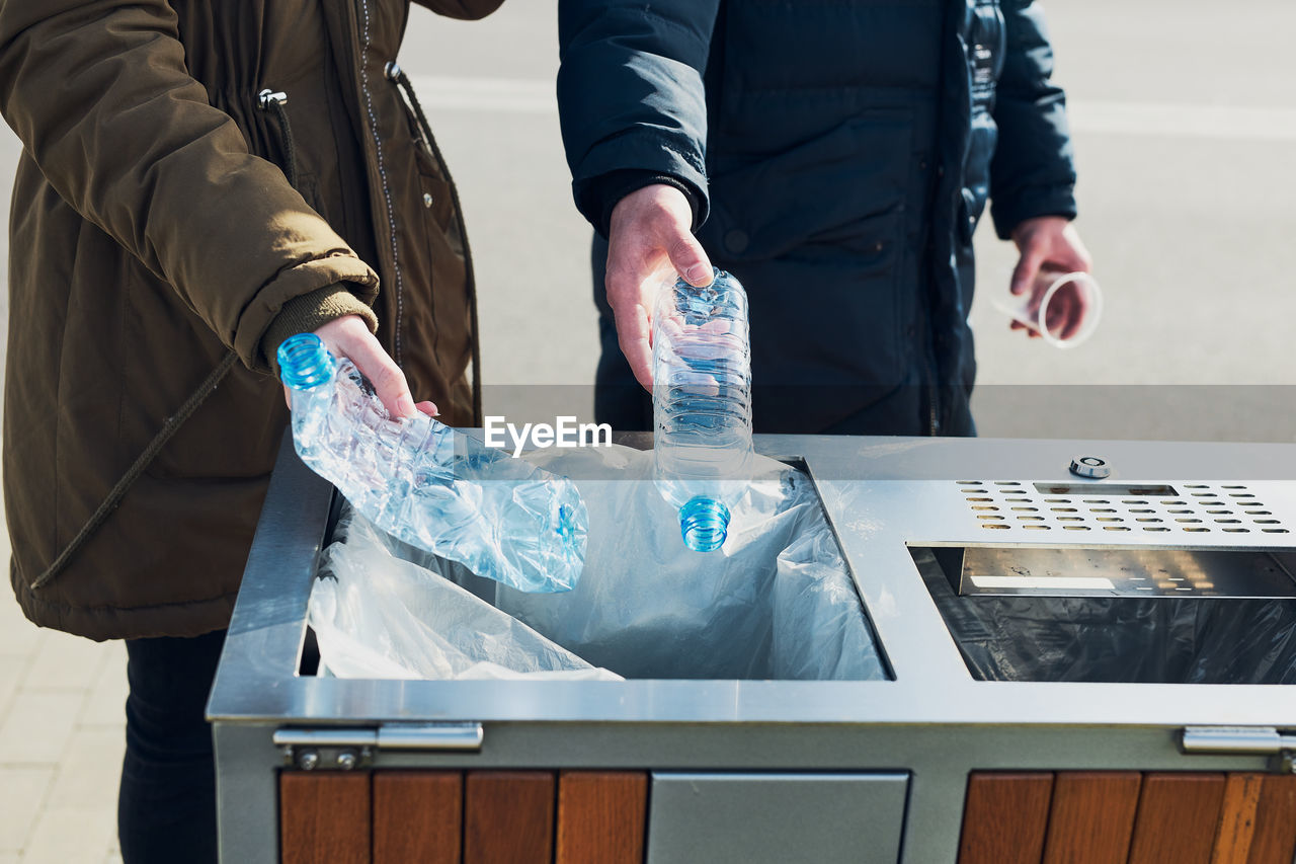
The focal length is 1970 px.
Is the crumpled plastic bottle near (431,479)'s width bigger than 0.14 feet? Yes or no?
yes
